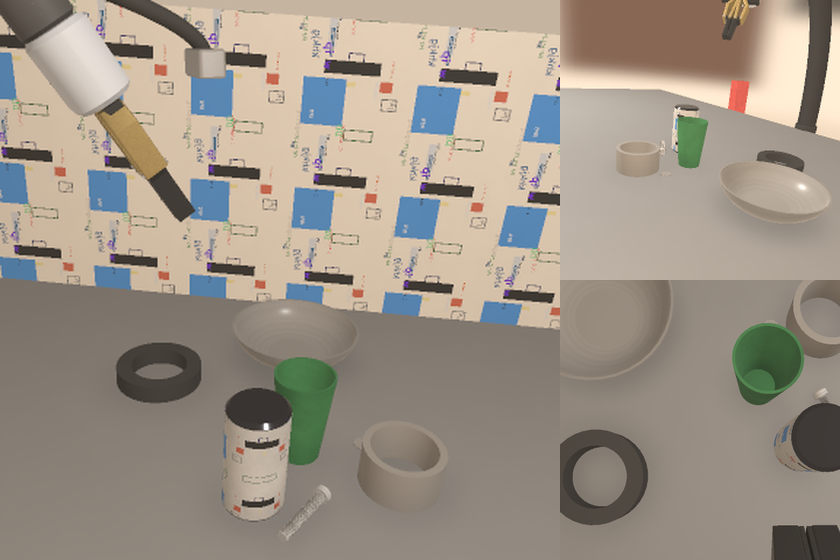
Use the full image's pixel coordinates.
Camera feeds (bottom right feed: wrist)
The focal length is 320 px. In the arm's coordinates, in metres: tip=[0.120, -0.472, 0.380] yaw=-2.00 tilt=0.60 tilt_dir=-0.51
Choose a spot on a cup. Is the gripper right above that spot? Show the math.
Cup: pixel (766, 362)
Spot straight below the gripper: (748, 489)
Error right in the image ≈ 0.024 m
Error up in the image ≈ 0.158 m
Image right, in the arm's axes = (cos(yaw), sin(yaw)) = (cos(-2.00), sin(-2.00)) = (-0.416, -0.909)
Image up, in the arm's axes = (-sin(yaw), cos(yaw)) = (0.909, -0.416)
Move = error right × image right + error up × image up = 0.024 × (-0.416, -0.909) + 0.158 × (0.909, -0.416) = (0.134, -0.088) m
New position = tip + move = (0.120, -0.472) + (0.134, -0.088) = (0.254, -0.560) m
Length of the move = √(0.134² + (-0.088)²) = 0.160 m
Lined up (within 0.02 m)? 0.160 ≥ 0.02, so no
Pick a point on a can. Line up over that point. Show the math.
Can: pixel (818, 440)
Spot straight below the gripper: (748, 489)
Error right in the image ≈ 0.059 m
Error up in the image ≈ 0.052 m
Image right, in the arm's axes = (cos(yaw), sin(yaw)) = (cos(-2.00), sin(-2.00)) = (-0.416, -0.909)
Image up, in the arm's axes = (-sin(yaw), cos(yaw)) = (0.909, -0.416)
Move = error right × image right + error up × image up = 0.059 × (-0.416, -0.909) + 0.052 × (0.909, -0.416) = (0.023, -0.075) m
New position = tip + move = (0.120, -0.472) + (0.023, -0.075) = (0.143, -0.547) m
Length of the move = √(0.023² + (-0.075)²) = 0.078 m
Lined up before the move (within 0.02 m)? 0.078 ≥ 0.02, so no
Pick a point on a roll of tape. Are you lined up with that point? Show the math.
Roll of tape: pixel (565, 471)
Spot straight below the gripper: (748, 489)
Error right in the image ≈ -0.223 m
Error up in the image ≈ 0.026 m
Image right, in the arm's axes = (cos(yaw), sin(yaw)) = (cos(-2.00), sin(-2.00)) = (-0.416, -0.909)
Image up, in the arm's axes = (-sin(yaw), cos(yaw)) = (0.909, -0.416)
Move = error right × image right + error up × image up = -0.223 × (-0.416, -0.909) + 0.026 × (0.909, -0.416) = (0.116, 0.192) m
New position = tip + move = (0.120, -0.472) + (0.116, 0.192) = (0.236, -0.280) m
Length of the move = √(0.116² + 0.192²) = 0.224 m
Lined up (within 0.02 m)? 0.224 ≥ 0.02, so no
